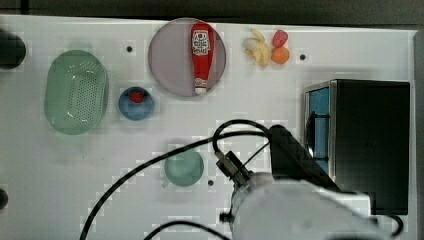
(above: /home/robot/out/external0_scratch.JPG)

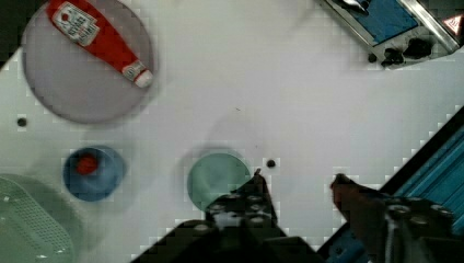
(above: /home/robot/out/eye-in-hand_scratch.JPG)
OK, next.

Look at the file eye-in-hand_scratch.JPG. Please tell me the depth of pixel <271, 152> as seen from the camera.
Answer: About 18.3 inches
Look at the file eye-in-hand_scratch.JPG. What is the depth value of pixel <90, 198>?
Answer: About 17.9 inches
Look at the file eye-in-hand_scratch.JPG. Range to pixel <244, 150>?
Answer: About 18.3 inches
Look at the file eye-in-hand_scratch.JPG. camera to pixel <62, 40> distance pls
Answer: About 17.5 inches
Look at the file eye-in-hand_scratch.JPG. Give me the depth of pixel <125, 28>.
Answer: About 17.3 inches
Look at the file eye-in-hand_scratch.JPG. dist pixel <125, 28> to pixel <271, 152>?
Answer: About 10.0 inches
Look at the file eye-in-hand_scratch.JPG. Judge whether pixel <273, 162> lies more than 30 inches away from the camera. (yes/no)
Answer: No
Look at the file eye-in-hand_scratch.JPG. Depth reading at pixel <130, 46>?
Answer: About 17.3 inches
